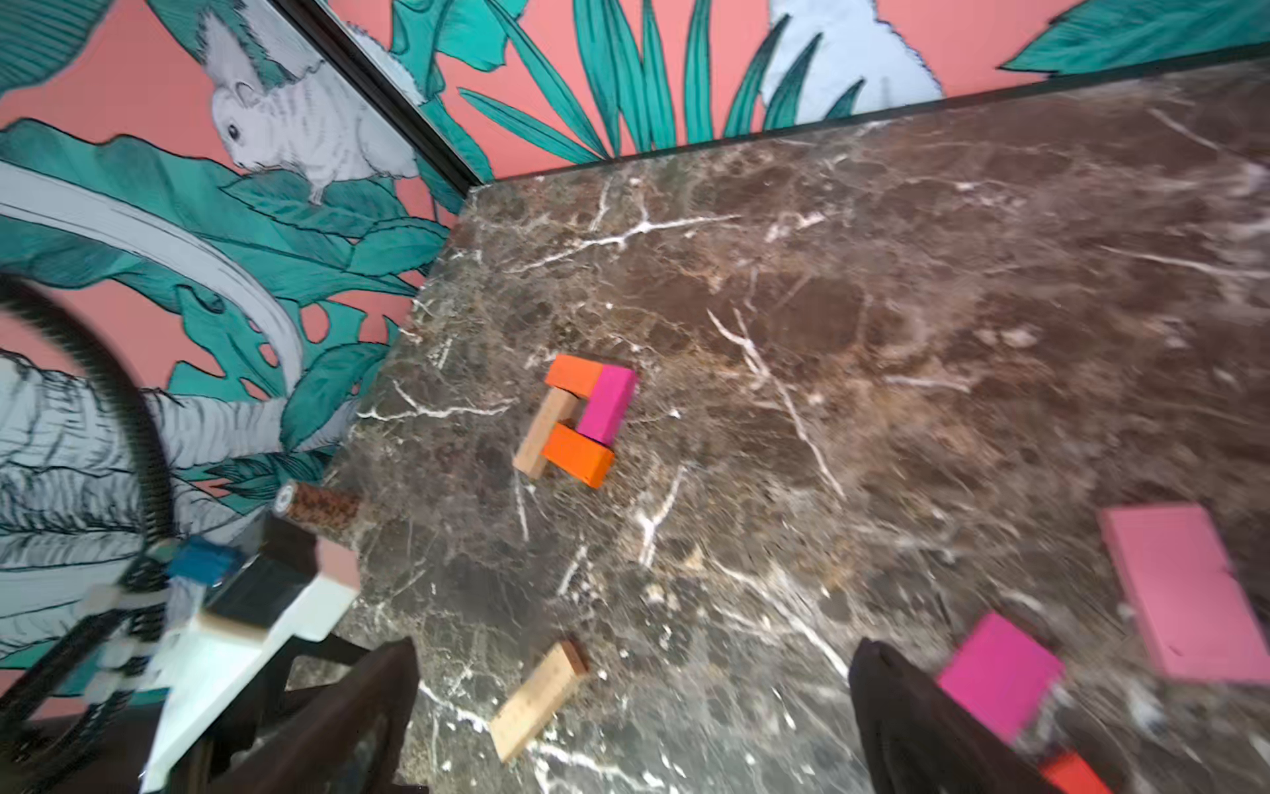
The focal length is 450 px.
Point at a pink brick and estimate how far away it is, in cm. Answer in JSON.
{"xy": [615, 387], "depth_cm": 36.3}
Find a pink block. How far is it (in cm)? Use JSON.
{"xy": [999, 676], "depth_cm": 19.3}
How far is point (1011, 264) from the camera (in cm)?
26.5
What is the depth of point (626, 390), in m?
0.360
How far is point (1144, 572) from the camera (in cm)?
18.3
